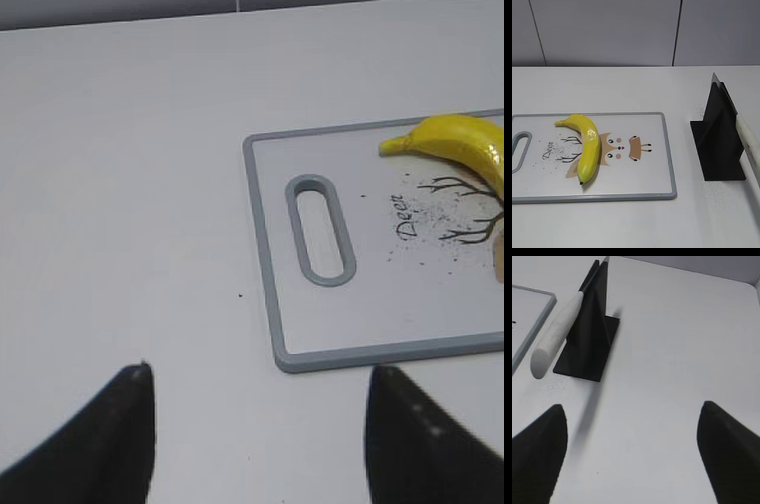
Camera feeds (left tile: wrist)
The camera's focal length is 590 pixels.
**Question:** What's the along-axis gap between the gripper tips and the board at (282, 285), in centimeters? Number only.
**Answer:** 28.0

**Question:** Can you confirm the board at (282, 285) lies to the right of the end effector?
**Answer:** Yes.

